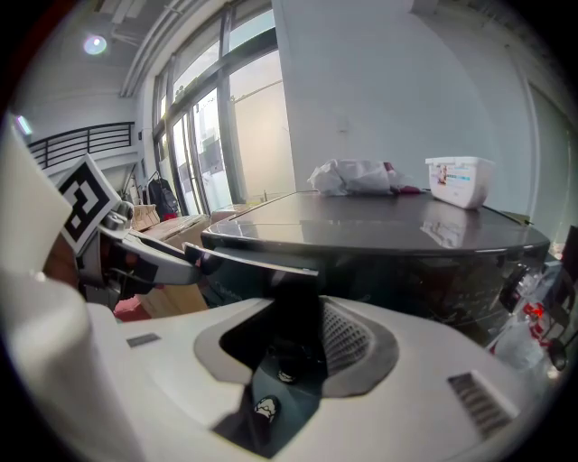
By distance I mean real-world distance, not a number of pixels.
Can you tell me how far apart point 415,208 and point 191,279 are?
1.015 ft

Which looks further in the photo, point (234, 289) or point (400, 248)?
point (234, 289)

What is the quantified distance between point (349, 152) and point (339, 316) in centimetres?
97.4

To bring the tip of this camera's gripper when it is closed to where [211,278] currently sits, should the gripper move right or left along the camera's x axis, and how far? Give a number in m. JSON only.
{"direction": "left", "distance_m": 0.087}

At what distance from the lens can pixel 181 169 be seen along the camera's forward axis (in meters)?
1.887

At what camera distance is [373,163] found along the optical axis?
31.2cm

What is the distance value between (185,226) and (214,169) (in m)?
1.559

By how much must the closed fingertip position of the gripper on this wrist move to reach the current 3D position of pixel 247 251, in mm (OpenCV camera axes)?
(-48, -26, 46)

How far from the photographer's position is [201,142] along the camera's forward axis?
154.8cm

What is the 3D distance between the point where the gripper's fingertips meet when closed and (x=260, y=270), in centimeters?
2.8

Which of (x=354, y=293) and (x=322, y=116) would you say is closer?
(x=354, y=293)

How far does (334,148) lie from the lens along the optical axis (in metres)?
0.823

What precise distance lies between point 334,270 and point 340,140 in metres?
0.959

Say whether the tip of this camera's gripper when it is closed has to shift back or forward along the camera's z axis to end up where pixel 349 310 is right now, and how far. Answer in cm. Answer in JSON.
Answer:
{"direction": "back", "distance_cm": 3.4}

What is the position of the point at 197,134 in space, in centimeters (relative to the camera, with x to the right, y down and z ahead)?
(-145.8, -140.5, 153.6)

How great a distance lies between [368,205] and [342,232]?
0.366 ft

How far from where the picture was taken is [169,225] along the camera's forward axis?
1.708 feet

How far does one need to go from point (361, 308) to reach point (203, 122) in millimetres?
2464

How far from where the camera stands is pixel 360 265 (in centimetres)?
10.2

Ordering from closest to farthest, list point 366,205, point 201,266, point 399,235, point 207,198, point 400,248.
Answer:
point 400,248 → point 399,235 → point 201,266 → point 366,205 → point 207,198

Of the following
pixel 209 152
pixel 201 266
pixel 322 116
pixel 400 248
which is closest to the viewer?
pixel 400 248

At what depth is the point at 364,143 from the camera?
2.427 ft

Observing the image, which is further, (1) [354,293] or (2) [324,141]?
(2) [324,141]

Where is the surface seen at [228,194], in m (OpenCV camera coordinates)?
(-0.885, -0.459, 1.696)

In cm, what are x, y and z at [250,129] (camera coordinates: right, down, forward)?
(-49.0, -110.0, 127.4)

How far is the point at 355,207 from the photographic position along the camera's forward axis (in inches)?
7.77

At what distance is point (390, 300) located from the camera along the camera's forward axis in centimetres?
9.7
